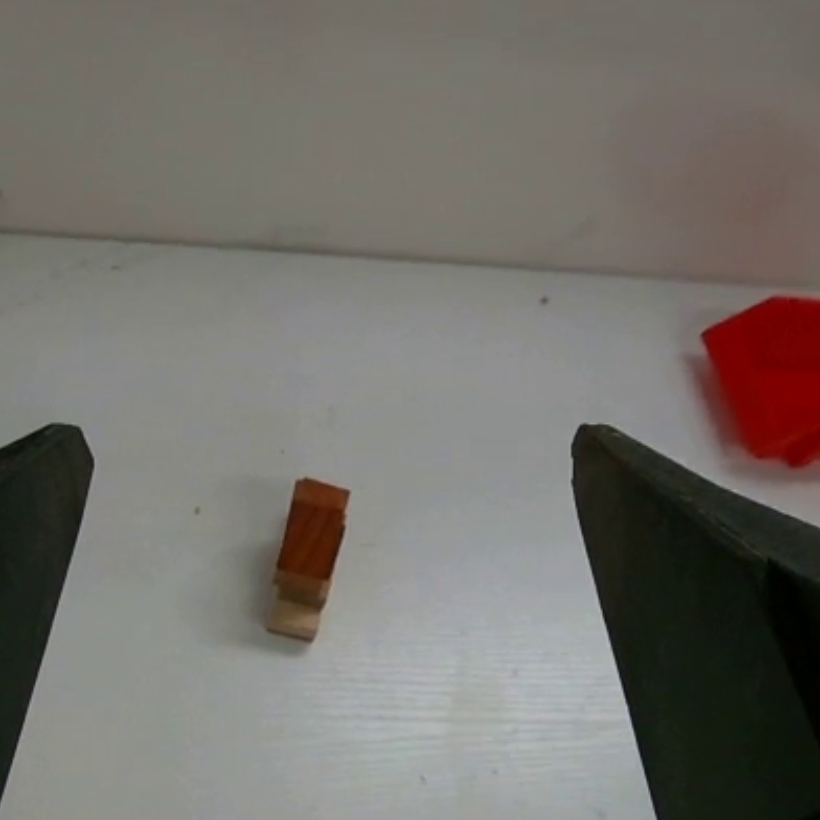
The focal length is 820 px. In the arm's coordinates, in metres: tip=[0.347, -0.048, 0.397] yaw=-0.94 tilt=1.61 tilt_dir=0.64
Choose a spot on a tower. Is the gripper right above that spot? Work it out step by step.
Tower: pixel (306, 559)
Going straight down, the gripper lands: below the picture
Offset right in the picture ≈ 0.029 m
Offset up in the picture ≈ 0.130 m
Picture right, in the arm's axes = (cos(yaw), sin(yaw)) = (cos(-0.94), sin(-0.94)) = (0.590, -0.808)
Picture up, in the arm's axes = (-sin(yaw), cos(yaw)) = (0.808, 0.590)
Move = offset right * picture right + offset up * picture up = 0.029 * (0.590, -0.808) + 0.130 * (0.808, 0.590) = (0.122, 0.053) m
Goal = tip + move = (0.347, -0.048) + (0.122, 0.053) = (0.469, 0.005) m
Distance to move = sqrt(0.122^2 + 0.053^2) = 0.133 m
Lined up (within 0.02 m)? 0.133 >= 0.02, so no
